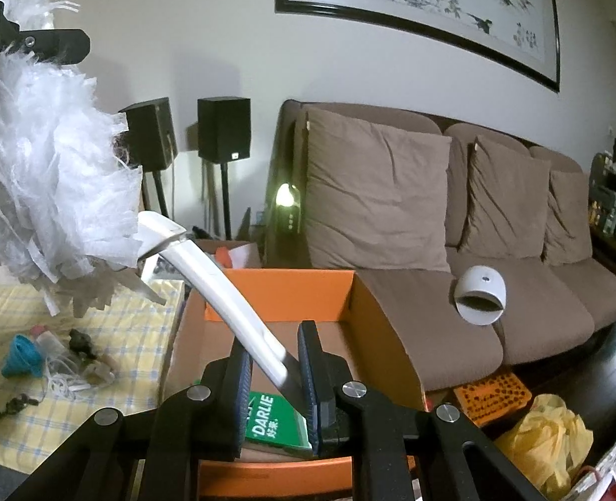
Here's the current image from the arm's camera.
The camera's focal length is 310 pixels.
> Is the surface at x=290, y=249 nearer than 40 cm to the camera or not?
no
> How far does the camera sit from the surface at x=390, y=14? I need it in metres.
Maybe 0.975 m.
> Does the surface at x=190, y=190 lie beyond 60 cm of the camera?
yes
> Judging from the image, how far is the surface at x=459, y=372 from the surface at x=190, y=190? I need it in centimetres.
Roughly 117.5 cm.
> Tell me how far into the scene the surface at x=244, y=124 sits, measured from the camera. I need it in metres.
Maybe 0.966 m.
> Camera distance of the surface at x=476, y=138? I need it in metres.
Looks like 1.050 m.
